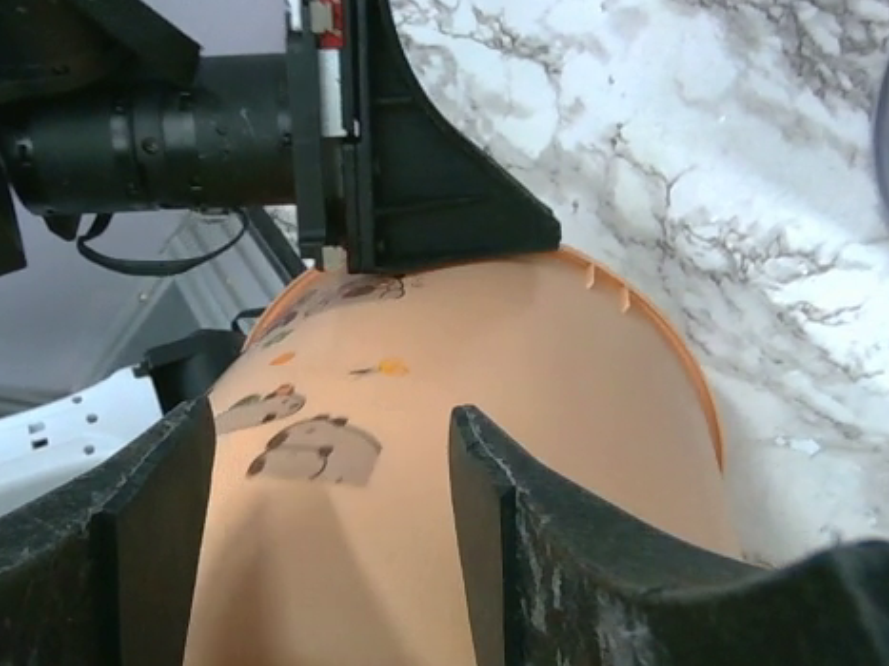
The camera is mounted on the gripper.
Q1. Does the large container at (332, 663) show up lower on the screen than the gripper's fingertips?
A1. yes

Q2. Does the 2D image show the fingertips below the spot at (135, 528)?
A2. no

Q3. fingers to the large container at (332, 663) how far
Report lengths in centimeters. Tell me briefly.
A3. roughly 4.5 cm

